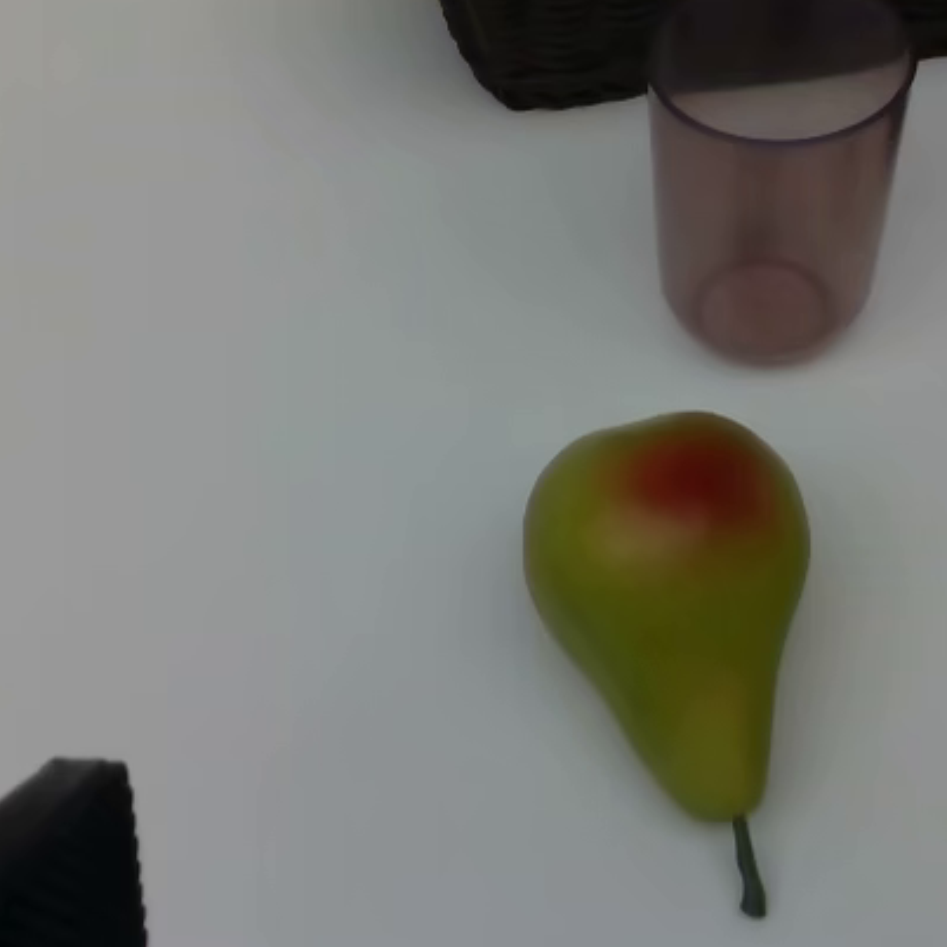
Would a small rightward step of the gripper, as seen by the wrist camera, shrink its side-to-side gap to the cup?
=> yes
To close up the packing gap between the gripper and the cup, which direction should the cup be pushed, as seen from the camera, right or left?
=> left
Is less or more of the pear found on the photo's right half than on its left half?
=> more
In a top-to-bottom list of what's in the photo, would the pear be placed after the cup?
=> yes
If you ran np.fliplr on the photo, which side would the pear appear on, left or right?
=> left
